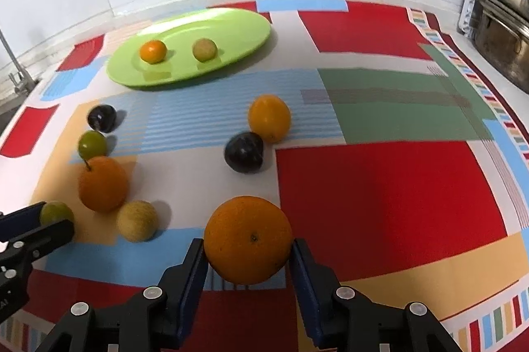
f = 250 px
Q: If I nudge the orange fruit @ (x=248, y=236) closer to the green fruit @ (x=92, y=145), which way does it travel in the photo, right or left?
A: Left.
Q: Suppose the image is cut in two down the middle and only the right piece is saved. Is the green fruit @ (x=92, y=145) in the saved piece?
A: No.
Q: With a depth crop keeping only points farther than some threshold, which of the orange fruit @ (x=248, y=236) or the green fruit @ (x=92, y=145) could be kept while the other is removed?
A: The green fruit.
Q: With view-space z negative in front of the camera, would the orange fruit @ (x=248, y=236) or the green fruit @ (x=92, y=145) have a z of smaller magnitude? Answer the green fruit @ (x=92, y=145) or the orange fruit @ (x=248, y=236).
A: The orange fruit.
